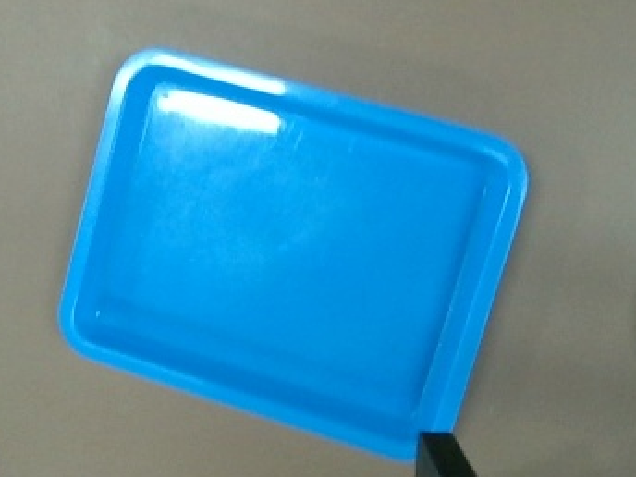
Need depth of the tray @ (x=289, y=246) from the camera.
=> roughly 0.596 meters
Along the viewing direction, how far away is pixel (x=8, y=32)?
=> roughly 0.588 meters
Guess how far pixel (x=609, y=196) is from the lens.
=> roughly 0.577 meters
